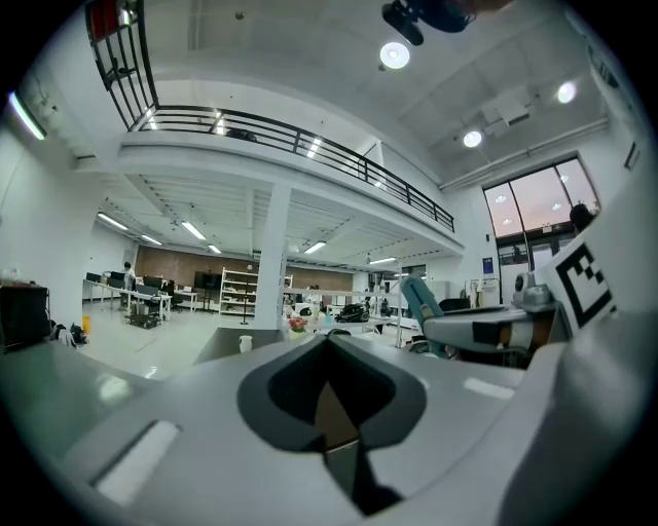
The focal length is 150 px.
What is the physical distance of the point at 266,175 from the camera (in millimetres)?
1527

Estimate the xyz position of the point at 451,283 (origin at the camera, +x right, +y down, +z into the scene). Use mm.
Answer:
(3947, 623, 4139)

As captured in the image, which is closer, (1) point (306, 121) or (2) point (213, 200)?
(2) point (213, 200)

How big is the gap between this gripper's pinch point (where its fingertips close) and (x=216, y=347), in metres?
1.027

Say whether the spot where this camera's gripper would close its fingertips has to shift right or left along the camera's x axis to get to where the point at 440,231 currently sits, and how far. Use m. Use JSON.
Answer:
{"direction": "right", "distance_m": 2.608}

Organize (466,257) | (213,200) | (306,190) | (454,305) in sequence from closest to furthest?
(454,305) → (306,190) → (213,200) → (466,257)

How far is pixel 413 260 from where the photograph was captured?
5457 millimetres

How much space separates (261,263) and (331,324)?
1087 mm

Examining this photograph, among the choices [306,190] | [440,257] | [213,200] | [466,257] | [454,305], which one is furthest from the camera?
[440,257]

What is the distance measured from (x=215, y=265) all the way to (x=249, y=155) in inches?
201.74

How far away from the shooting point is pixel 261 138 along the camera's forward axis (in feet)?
5.888

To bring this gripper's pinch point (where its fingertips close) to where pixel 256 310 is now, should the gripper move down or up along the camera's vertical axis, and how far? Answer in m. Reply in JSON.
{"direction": "down", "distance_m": 0.397}

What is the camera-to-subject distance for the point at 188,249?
15.138ft

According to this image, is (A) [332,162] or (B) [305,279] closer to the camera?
(A) [332,162]

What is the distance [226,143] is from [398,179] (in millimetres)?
3125

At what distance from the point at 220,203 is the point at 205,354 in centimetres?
266.5

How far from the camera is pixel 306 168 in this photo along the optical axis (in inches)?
65.68

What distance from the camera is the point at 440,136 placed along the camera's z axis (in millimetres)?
3220

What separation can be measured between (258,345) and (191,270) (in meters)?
5.941

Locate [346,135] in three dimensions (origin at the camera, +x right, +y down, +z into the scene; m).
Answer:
(0.583, -3.786, 3.793)

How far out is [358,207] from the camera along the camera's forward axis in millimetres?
2057

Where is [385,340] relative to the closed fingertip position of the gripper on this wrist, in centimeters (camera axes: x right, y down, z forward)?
(94.7, 122.4, 221.8)

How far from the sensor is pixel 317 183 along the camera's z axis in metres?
1.797

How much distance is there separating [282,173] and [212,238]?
13.627 feet

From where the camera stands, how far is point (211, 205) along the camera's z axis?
7.933 feet

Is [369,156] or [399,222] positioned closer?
[399,222]

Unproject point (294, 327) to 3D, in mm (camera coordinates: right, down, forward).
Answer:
(-231, 454, 1045)
